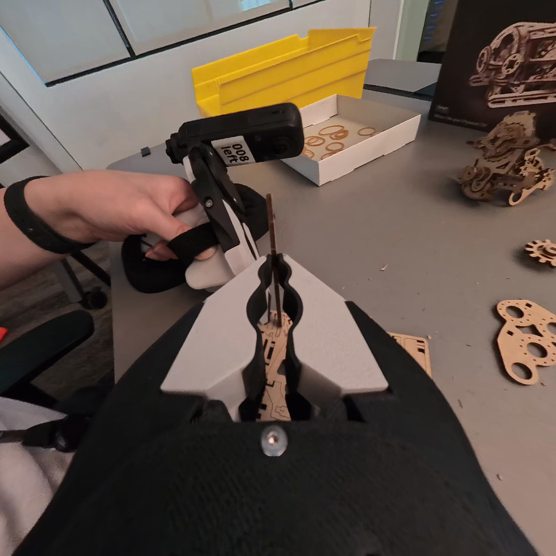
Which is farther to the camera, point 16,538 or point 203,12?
point 203,12

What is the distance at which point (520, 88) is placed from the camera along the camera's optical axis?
0.892 ft

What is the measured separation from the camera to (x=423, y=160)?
306 millimetres

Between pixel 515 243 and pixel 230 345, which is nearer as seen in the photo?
pixel 230 345

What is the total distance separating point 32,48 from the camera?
1.697 meters

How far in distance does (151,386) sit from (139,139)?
288.6cm

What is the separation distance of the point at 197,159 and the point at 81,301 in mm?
1384

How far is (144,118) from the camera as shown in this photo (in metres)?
2.179

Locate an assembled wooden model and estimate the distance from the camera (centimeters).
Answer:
(508,168), 20.9 centimeters

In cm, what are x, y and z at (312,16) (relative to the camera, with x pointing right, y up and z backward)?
(34.5, 258.5, -230.7)

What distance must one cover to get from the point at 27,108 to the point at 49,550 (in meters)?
2.894

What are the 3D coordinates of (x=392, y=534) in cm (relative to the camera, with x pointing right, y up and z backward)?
(1.9, -4.2, -3.8)

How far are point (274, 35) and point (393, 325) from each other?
3170 mm

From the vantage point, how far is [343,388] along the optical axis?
2.52 inches

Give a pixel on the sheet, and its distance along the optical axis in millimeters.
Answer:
(275,373), 172 millimeters

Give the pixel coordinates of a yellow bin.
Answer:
(283, 69)

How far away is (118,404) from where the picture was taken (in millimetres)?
61

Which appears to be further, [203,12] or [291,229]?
[203,12]

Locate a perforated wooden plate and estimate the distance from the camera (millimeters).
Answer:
[526,340], 154 millimeters

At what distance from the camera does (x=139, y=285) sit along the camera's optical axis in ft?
0.808

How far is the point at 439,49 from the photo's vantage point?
107.32 inches

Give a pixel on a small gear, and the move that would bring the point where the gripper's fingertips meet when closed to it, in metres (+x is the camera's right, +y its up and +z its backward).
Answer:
[541,251], offset (0.211, 0.008, -0.032)
